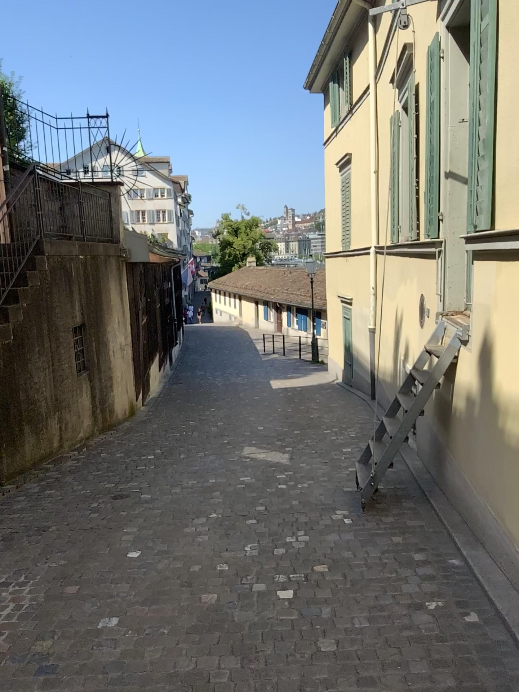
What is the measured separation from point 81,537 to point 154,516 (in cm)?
59

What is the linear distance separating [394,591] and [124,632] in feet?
4.63

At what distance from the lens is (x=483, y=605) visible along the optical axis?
2.89 m

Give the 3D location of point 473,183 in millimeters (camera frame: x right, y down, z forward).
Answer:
(1299, -979, 3525)

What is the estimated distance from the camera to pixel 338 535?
3969 millimetres

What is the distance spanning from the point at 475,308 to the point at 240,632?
2.40 meters

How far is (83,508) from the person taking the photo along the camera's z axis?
4.96m

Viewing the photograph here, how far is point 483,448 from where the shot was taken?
3.52 meters

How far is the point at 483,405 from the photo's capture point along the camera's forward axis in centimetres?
352

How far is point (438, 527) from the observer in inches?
157

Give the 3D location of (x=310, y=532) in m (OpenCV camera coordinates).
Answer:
(0.35, 1.32, 4.05)

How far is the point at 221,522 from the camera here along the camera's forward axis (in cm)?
438

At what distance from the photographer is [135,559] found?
376 centimetres

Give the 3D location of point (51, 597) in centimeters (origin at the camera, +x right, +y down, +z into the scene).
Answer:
(-119, 145, 329)

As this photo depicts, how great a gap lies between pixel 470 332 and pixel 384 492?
5.55 feet

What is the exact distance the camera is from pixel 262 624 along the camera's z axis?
284 centimetres
